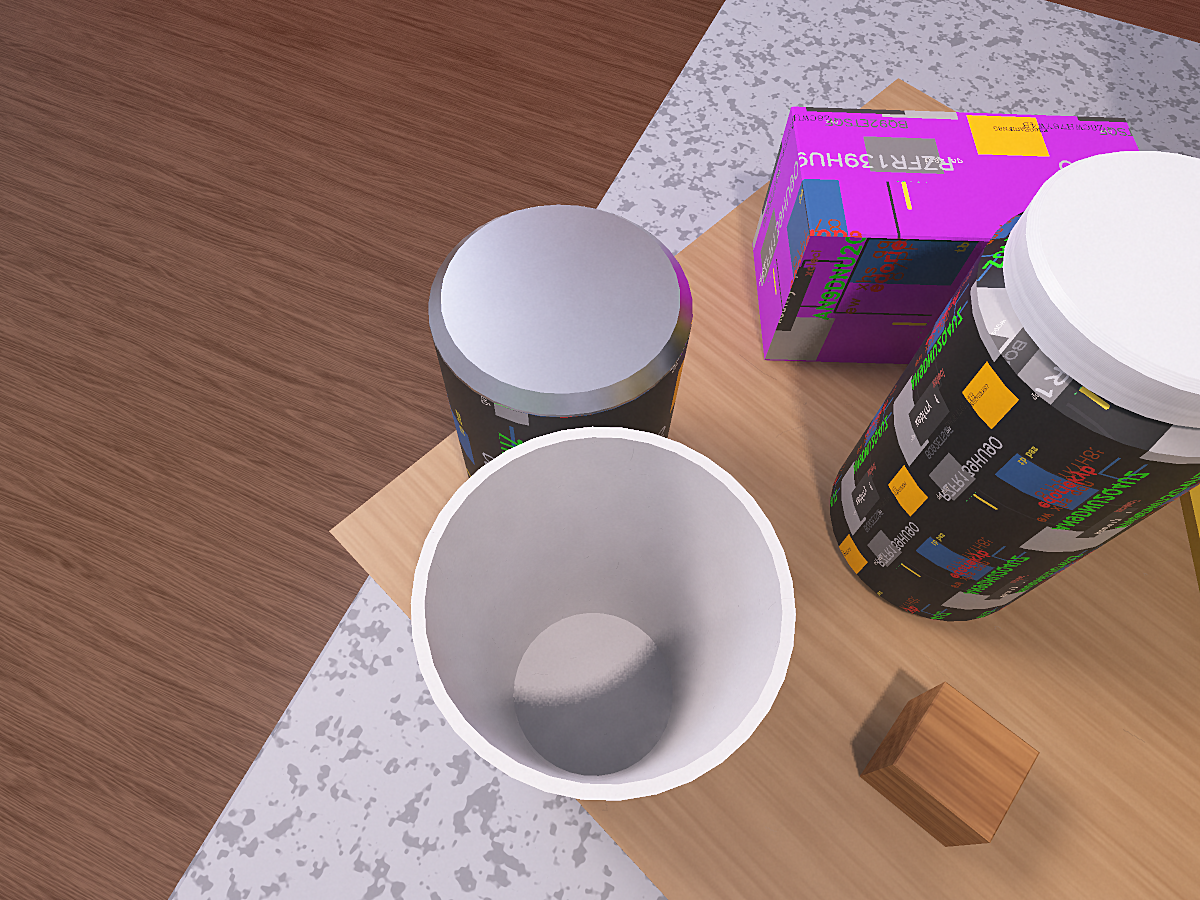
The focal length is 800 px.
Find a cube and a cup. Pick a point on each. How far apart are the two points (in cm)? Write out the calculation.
Cube: pixel (950, 767), depth ≈ 23.8 cm
Cup: pixel (603, 613), depth ≈ 28.6 cm
Offset across the image ≈ 10.9 cm
Depth offset = 28.6 − 23.8 = 4.8 cm
Straight-line distance = √(offset across the image² + depth offset²) = √(10.9² + 4.8²) = 11.9 cm
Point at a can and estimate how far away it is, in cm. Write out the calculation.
Pixel: (558, 328)
Edges: (437, 355), (692, 303)
Size in the image = √((692 − 437)² + (355 − 303)²) = 260 px
Real size ≈ 7.1 cm
Distance from the camera = focal length × real size / size in the image = 800 × 7.1 / 260 = 21.8 cm
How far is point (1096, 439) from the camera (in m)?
0.179
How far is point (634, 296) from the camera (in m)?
0.220
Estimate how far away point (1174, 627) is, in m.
0.294
